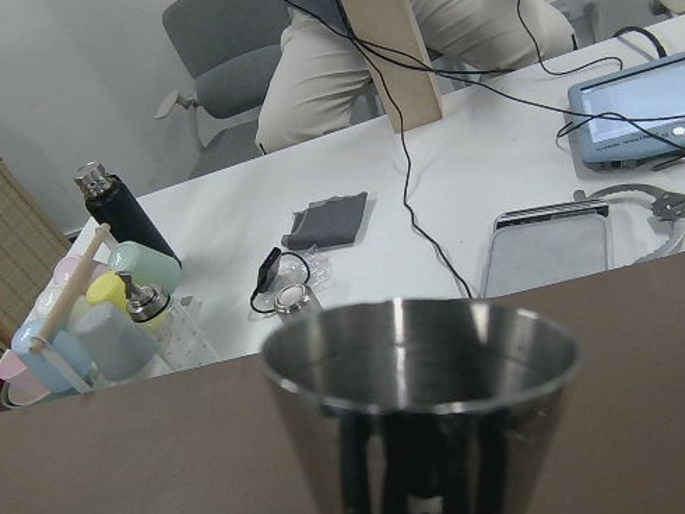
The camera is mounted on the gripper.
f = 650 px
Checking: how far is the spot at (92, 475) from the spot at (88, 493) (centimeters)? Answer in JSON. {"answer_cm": 2.2}
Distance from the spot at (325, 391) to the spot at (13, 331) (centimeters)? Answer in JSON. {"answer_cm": 101.7}
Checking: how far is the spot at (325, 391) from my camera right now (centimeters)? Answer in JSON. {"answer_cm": 16.7}
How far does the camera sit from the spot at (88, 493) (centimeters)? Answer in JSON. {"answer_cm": 66.5}
